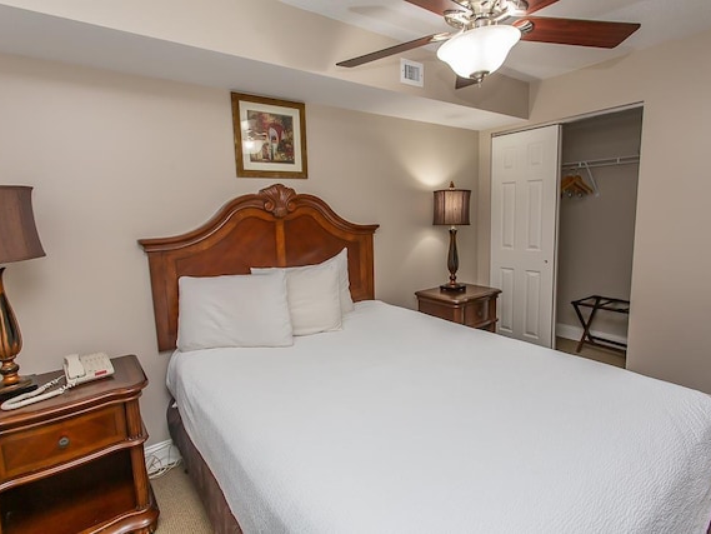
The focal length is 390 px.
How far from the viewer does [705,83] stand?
2.36m

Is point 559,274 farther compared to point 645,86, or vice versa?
point 559,274

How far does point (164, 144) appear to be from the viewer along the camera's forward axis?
84.3 inches

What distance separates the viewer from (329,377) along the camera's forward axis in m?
1.65

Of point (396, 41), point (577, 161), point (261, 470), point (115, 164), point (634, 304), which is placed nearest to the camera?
point (261, 470)

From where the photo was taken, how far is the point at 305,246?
8.75 feet

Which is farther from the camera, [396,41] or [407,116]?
[407,116]

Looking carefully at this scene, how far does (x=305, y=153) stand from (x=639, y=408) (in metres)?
2.23

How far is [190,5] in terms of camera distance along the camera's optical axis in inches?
67.6

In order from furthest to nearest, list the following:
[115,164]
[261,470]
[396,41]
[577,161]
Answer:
[577,161] > [396,41] > [115,164] > [261,470]

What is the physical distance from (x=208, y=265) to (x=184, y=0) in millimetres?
1286

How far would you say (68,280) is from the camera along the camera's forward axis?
6.32ft

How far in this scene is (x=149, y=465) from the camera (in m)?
2.18

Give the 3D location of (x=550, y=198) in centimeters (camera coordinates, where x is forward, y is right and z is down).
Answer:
(327, 163, -57)

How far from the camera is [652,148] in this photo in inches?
103

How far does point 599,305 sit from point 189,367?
3418mm

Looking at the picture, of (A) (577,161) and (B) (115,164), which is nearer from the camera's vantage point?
(B) (115,164)

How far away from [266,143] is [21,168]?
121 centimetres

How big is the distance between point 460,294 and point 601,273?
1739 millimetres

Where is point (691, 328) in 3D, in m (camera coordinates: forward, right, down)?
(2.55, 2.21, 0.40)

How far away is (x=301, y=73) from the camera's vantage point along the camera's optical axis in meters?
2.08

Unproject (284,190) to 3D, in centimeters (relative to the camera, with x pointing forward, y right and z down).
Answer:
(252, -45, -48)

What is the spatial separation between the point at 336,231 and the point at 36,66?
1.77m
